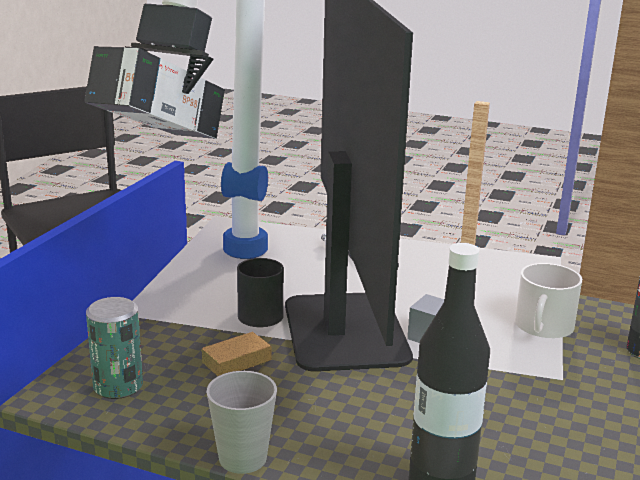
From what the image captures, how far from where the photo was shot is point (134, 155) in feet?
16.49

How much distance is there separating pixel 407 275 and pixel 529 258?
0.805 feet

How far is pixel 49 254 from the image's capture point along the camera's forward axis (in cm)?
133.4

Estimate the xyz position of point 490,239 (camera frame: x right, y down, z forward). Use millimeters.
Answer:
(790, -2, 4030)

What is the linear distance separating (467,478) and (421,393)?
0.12 meters

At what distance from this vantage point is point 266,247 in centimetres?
158.0

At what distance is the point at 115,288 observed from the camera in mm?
1525

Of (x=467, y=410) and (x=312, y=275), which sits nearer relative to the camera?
(x=467, y=410)

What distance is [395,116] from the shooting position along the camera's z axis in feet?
3.02

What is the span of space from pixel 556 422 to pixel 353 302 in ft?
1.29

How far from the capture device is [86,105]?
3.05 meters

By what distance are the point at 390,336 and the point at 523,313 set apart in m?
0.41

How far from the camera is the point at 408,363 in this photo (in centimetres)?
124.5

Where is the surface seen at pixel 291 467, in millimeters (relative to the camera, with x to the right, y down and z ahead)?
(-34, 270, 1033)

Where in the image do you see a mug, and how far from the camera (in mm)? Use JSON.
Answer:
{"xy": [547, 303], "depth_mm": 1306}

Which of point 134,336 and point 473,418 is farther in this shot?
point 134,336

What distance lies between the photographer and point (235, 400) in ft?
3.44

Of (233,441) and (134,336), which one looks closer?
(233,441)

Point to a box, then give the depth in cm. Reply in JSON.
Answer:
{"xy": [236, 354], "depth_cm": 121.7}
